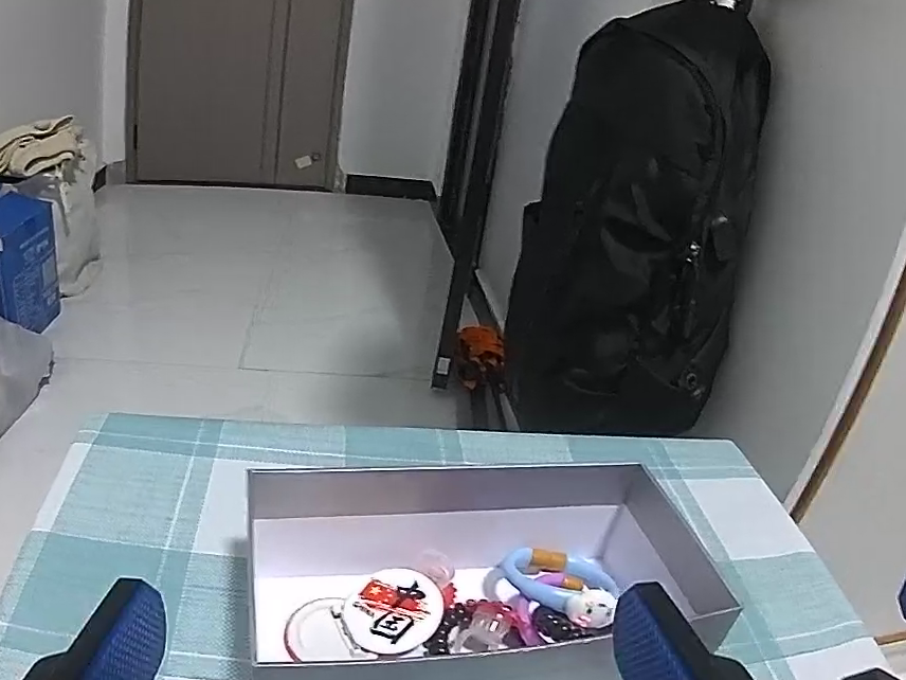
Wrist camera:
If you read the photo like a line of Hebrew text, does the grey box near (x=313, y=525) come before or after the middle?
Answer:
after
Would the black backpack near (x=637, y=225) be on the right or left hand side of a person looking over the camera's shoulder?
Answer:
right
